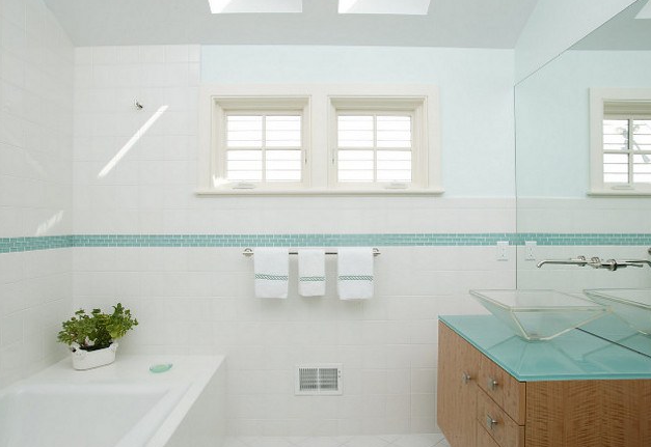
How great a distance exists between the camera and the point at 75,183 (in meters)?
2.16

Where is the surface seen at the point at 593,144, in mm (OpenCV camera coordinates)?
(1202, -354, 1611)

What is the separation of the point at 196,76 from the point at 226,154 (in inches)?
18.6

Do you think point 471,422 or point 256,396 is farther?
point 256,396

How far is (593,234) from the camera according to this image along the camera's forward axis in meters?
1.64

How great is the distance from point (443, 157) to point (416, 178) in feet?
0.67

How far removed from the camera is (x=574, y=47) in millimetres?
1754

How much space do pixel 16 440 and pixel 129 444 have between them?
792 mm

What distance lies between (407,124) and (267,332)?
153 centimetres

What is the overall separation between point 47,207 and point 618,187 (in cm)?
274

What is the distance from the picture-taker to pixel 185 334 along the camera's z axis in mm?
2151

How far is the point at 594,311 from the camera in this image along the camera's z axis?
1.37 meters

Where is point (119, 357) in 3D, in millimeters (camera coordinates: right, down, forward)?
(-1183, 772, 2116)

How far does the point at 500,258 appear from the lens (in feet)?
7.08

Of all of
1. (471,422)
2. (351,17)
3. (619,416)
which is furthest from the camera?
(351,17)

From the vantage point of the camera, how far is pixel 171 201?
84.8 inches

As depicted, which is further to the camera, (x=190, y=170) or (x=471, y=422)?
(x=190, y=170)

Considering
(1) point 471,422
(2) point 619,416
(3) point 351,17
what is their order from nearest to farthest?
(2) point 619,416, (1) point 471,422, (3) point 351,17

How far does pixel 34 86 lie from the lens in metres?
1.88

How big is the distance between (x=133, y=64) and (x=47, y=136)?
2.03ft

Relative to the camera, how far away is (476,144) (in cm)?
216

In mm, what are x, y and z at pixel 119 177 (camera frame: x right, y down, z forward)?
(-1206, -268, 2156)

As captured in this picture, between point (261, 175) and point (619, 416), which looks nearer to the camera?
point (619, 416)
